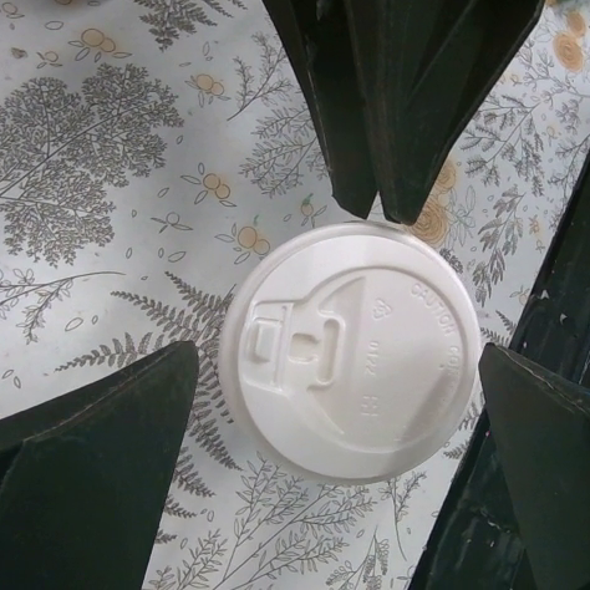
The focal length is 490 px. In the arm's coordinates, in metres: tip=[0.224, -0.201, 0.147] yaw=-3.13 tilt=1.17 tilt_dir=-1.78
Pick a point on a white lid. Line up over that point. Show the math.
White lid: at (351, 337)
Where the gripper would land: (339, 354)
Error right in the picture ≈ 0.002 m
Error up in the picture ≈ 0.005 m
Picture right, in the arm's axes = (cos(yaw), sin(yaw)) = (cos(-3.13), sin(-3.13)) = (-1.000, -0.012)
Picture up, in the arm's axes = (-sin(yaw), cos(yaw)) = (0.012, -1.000)
Move = error right × picture right + error up × picture up = 0.002 × (-1.000, -0.012) + 0.005 × (0.012, -1.000) = (-0.002, -0.005) m
New position = tip + move = (0.224, -0.201) + (-0.002, -0.005) = (0.222, -0.206) m
Length of the move = √((-0.002)² + (-0.005)²) = 0.005 m
Lined up before moving (within 0.02 m)? 0.005 < 0.02, so yes
